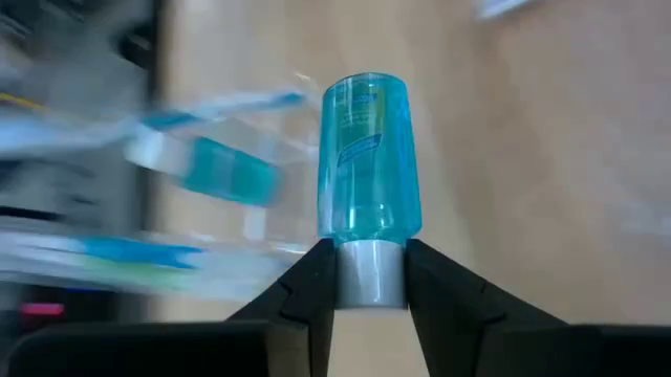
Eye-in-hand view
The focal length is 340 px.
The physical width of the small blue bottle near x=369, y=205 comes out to 1.2 inches.
